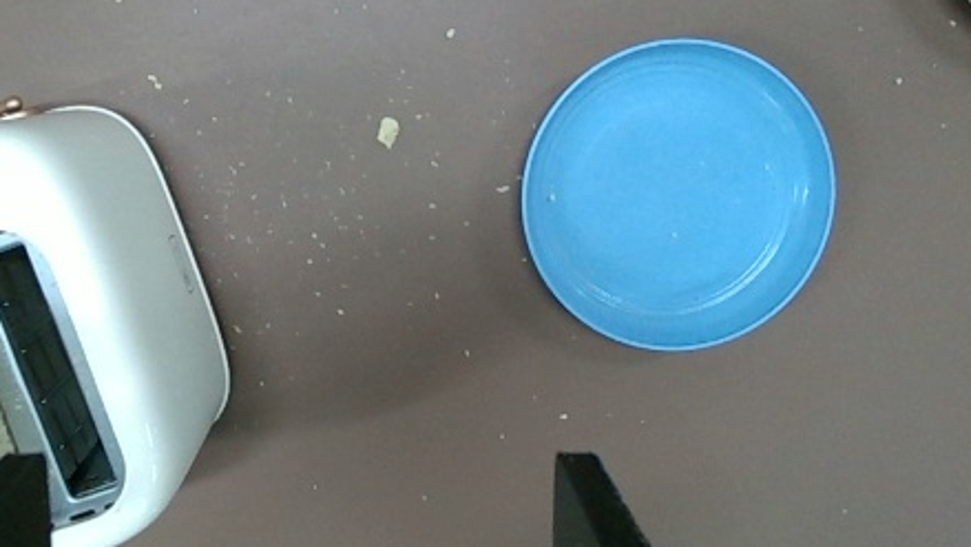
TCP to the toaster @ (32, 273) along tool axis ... 26.0 centimeters
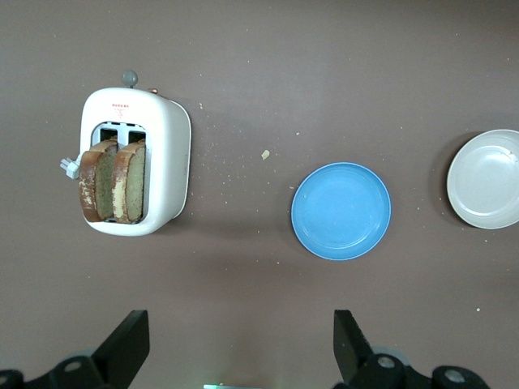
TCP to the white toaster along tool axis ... 35.1 centimeters
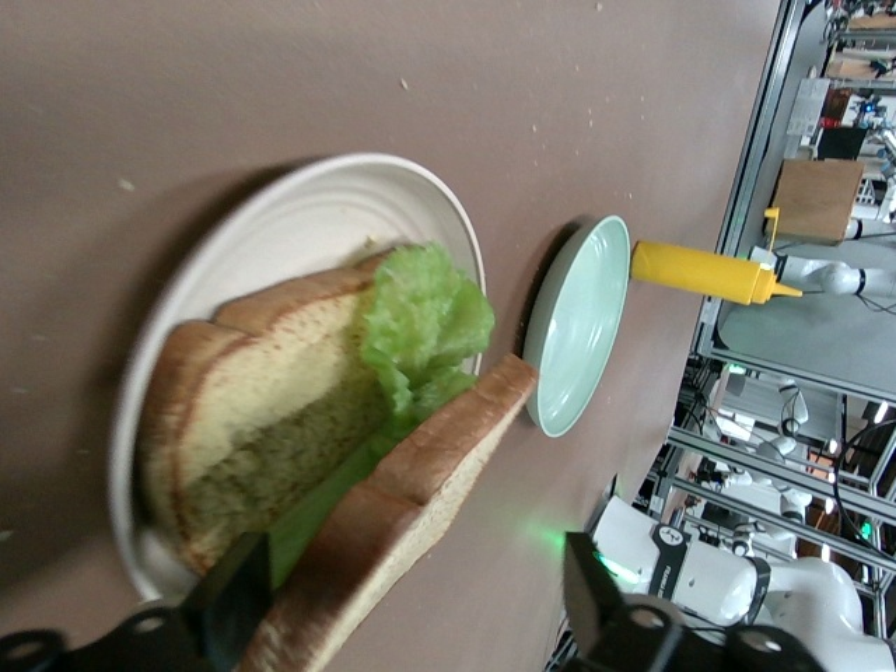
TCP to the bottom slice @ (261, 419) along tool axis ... 3.2 centimeters
